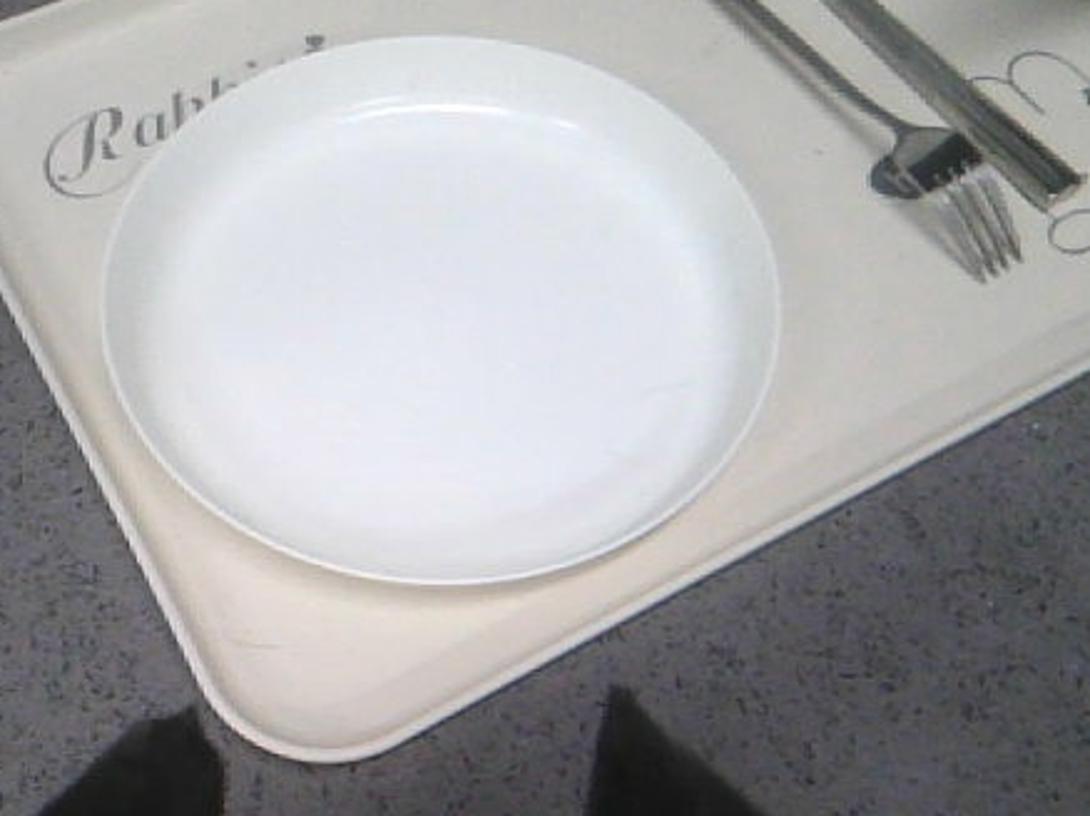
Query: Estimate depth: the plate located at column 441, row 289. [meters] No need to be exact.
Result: The camera is 0.35 meters from the plate located at column 441, row 289.
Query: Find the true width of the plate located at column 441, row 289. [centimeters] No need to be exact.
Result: 18 centimeters, roughly.
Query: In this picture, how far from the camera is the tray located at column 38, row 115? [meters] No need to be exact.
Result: The camera is 0.39 meters from the tray located at column 38, row 115.
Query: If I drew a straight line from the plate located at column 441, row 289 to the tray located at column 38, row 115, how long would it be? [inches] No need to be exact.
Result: The distance is about 6 inches.
